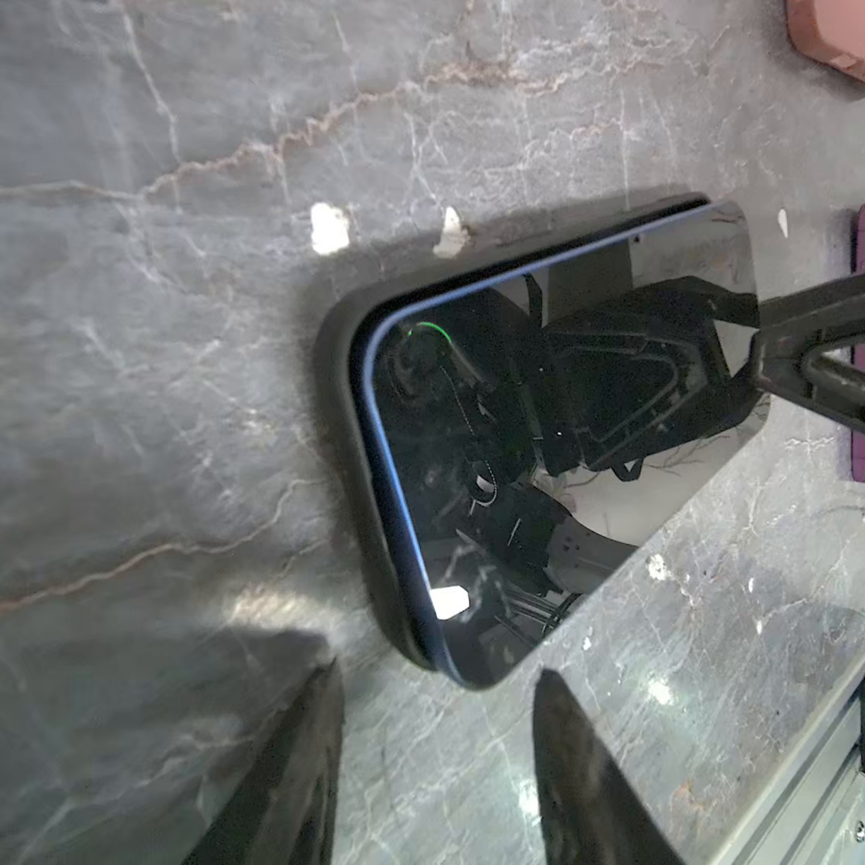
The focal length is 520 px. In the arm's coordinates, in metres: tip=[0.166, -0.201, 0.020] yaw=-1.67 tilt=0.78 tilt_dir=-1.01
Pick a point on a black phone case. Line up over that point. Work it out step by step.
Black phone case: pixel (344, 435)
Spot straight below the gripper: (381, 661)
Offset right in the image ≈ -0.008 m
Offset up in the image ≈ 0.044 m
Image right, in the arm's axes = (cos(yaw), sin(yaw)) = (cos(-1.67), sin(-1.67)) = (-0.099, -0.995)
Image up, in the arm's axes = (-sin(yaw), cos(yaw)) = (0.995, -0.099)
Move = offset right × image right + offset up × image up = -0.008 × (-0.099, -0.995) + 0.044 × (0.995, -0.099) = (0.045, 0.004) m
New position = tip + move = (0.166, -0.201) + (0.045, 0.004) = (0.211, -0.197) m
Length of the move = √(0.045² + 0.004²) = 0.045 m
Already lined up (within 0.02 m)? 0.045 ≥ 0.02, so no
